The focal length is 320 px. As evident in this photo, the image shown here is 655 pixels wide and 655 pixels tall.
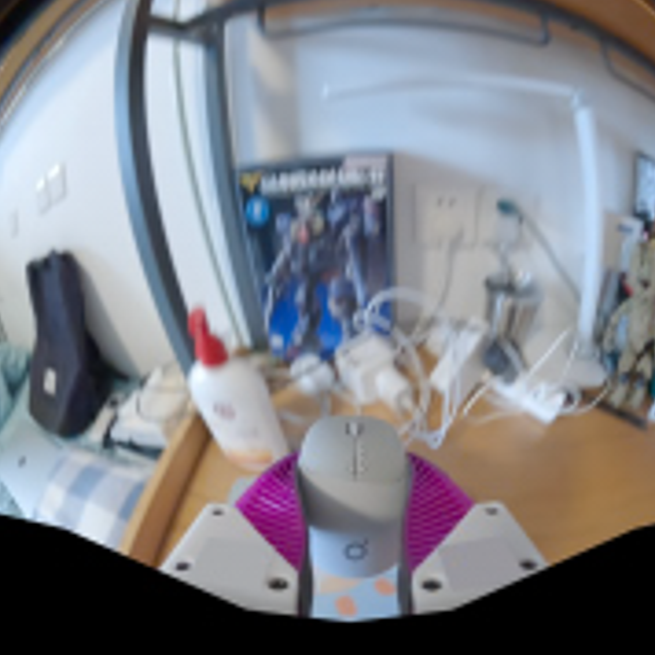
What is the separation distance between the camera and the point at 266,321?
1.524 ft

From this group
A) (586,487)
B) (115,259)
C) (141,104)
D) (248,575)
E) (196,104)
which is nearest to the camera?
(248,575)

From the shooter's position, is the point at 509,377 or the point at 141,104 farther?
the point at 509,377

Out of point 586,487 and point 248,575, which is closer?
point 248,575

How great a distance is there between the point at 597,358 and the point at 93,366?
110.0 centimetres

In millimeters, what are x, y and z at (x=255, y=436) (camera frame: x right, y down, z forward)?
(-74, 110, 310)

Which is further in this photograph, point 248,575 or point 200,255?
point 200,255

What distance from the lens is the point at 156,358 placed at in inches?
27.10

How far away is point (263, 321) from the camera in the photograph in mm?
485

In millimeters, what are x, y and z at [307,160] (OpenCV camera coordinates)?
(-26, -190, 332)

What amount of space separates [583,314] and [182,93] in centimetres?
69.4

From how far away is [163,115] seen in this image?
0.38 metres

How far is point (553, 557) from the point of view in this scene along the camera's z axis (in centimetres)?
18.6

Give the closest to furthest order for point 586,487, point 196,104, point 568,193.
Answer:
point 586,487 < point 568,193 < point 196,104

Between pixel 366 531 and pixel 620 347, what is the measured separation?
0.48 metres

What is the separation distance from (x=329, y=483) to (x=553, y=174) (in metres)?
0.48

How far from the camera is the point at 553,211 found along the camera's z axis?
0.36m

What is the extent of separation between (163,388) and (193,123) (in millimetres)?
447

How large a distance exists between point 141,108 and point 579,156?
54.6 centimetres

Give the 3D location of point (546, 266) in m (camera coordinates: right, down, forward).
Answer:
(0.334, -0.095, 0.405)

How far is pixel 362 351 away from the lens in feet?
1.36

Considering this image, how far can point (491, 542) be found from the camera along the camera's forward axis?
0.07 m

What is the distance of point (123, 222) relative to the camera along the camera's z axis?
51.2cm
